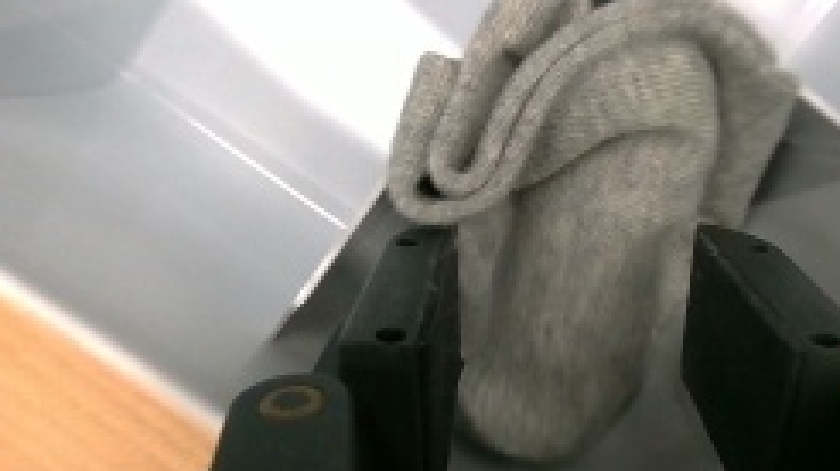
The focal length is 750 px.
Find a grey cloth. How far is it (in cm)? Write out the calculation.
Pixel: (582, 141)
Edges: (405, 105), (684, 272)
Apparent size = sqrt((684 - 405)**2 + (272 - 105)**2) = 325 px
True size ~ 4.2 cm
Depth = focal length * true size / apparent size = 750 * 4.2 / 325 = 9.7 cm
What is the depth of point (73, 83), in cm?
14.2
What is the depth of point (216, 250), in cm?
12.8
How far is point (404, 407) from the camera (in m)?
0.072
